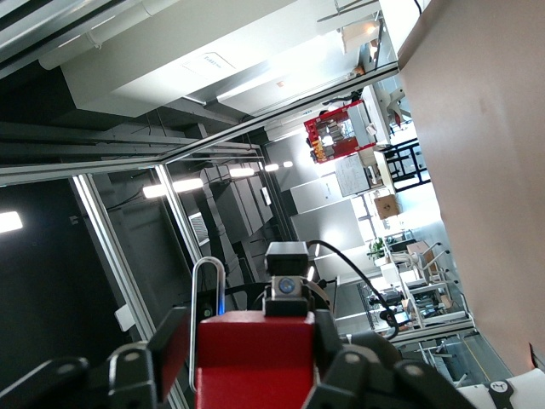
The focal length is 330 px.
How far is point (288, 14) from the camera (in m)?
2.65
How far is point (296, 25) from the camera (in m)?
2.87
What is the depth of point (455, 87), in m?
0.84
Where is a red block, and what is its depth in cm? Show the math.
Position in the image: (256, 357)
Edge pixels: (197, 360), (312, 360)
Span in the image = 312 - 197 = 115 px
Real span ≈ 5.0 cm
Depth = focal length × real span / span in the image = 330 × 5.0 / 115 = 14.3 cm
